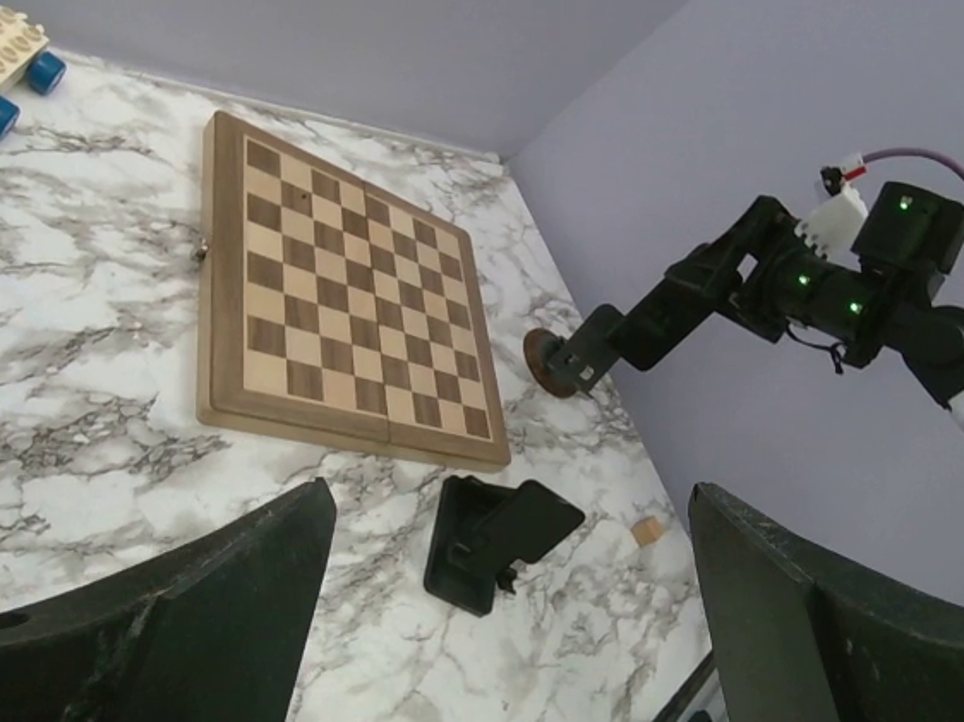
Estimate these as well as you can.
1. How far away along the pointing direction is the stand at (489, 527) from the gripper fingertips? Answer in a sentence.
It's 0.190 metres.
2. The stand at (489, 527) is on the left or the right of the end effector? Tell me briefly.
Left for the stand at (489, 527).
